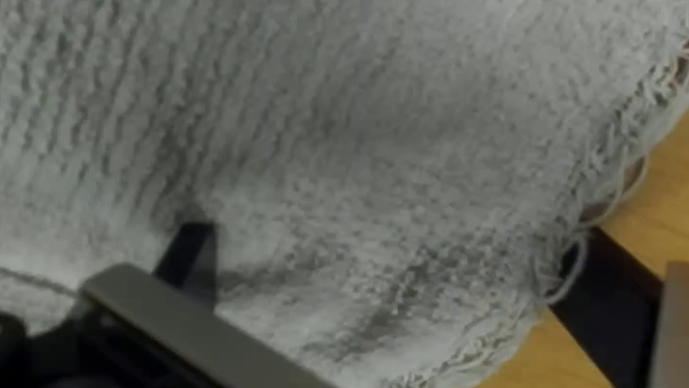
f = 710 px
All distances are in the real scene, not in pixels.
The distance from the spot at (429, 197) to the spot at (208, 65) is 6 centimeters.
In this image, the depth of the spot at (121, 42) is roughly 13 centimeters.
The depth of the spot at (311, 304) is 16 centimeters.
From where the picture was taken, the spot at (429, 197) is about 16 centimeters away.
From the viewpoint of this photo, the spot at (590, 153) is 16 centimeters away.
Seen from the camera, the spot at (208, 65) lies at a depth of 14 centimeters.
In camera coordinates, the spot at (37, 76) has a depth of 13 centimeters.
